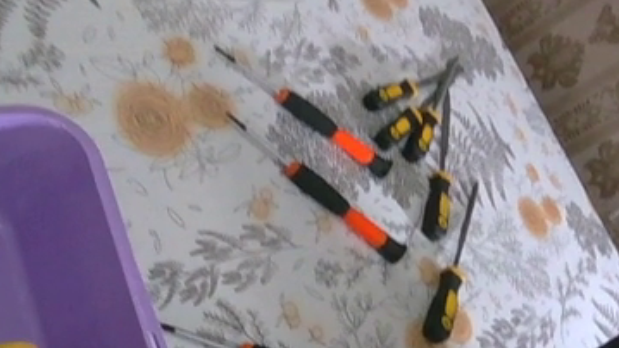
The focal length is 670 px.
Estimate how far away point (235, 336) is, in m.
0.334
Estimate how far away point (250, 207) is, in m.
0.382
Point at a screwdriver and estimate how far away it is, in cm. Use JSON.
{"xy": [288, 99], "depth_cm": 43.6}
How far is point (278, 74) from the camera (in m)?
0.455
